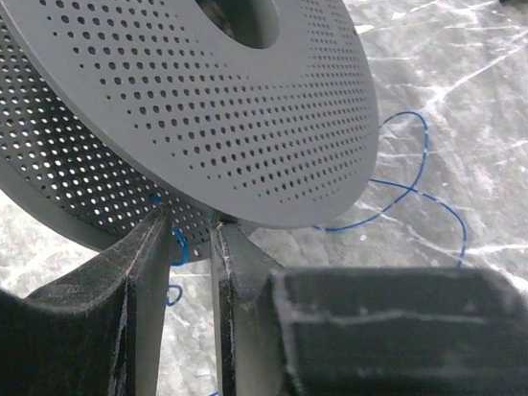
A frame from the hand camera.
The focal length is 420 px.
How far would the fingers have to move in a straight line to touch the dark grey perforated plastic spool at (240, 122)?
Roughly 0.038 m.
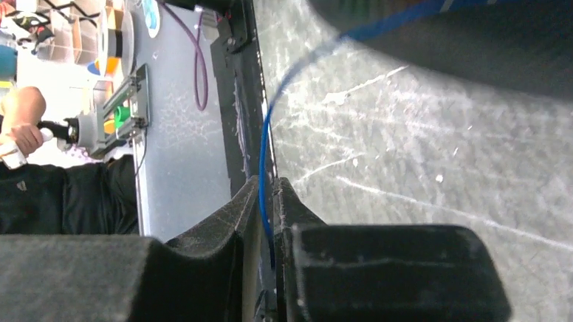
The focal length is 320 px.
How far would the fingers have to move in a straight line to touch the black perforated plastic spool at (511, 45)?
Roughly 0.245 m.
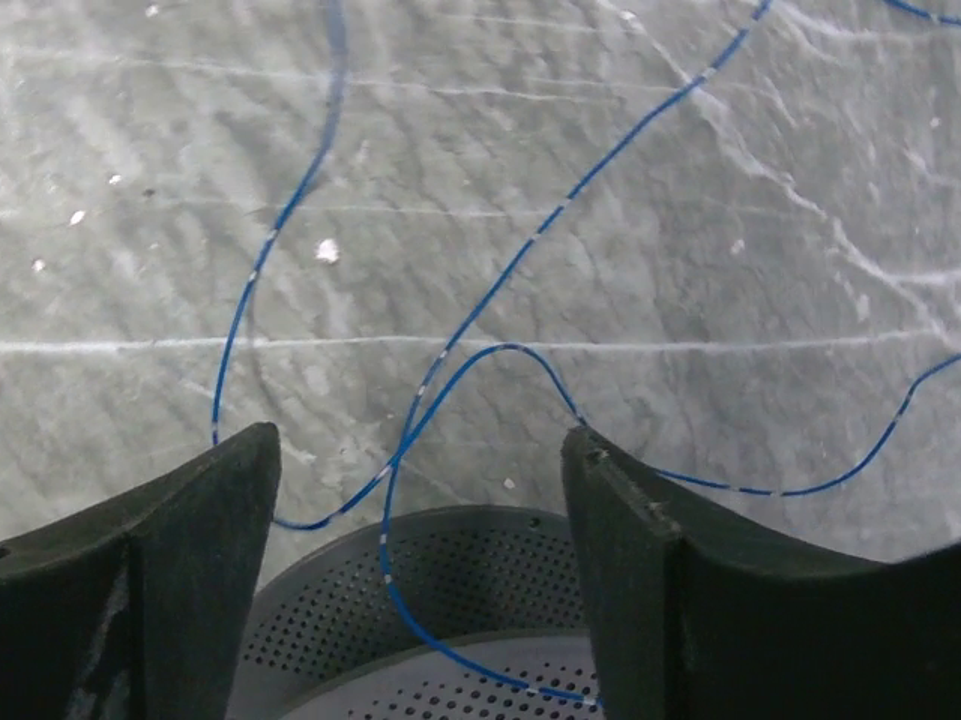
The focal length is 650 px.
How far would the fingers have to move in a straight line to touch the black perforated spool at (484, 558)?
Roughly 0.092 m.
